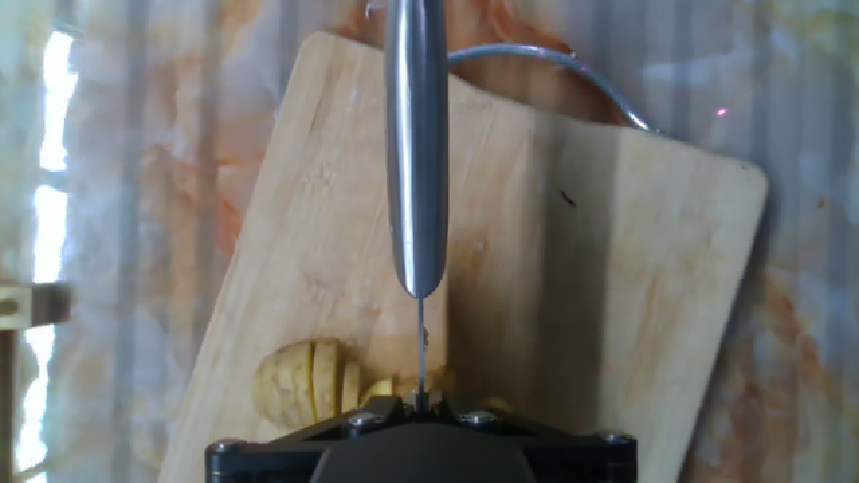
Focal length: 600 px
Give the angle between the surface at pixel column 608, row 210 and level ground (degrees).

1

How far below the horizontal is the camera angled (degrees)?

88

